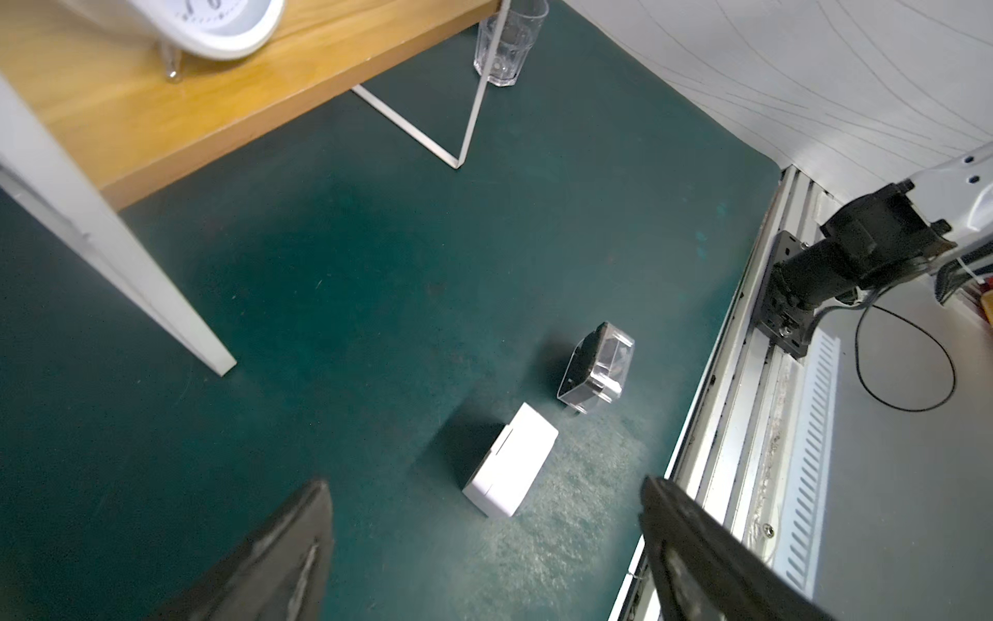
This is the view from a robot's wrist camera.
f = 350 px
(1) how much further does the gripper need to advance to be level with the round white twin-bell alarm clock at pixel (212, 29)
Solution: 9.0 cm
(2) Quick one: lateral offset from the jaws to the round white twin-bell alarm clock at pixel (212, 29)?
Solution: Left: 10.1 cm
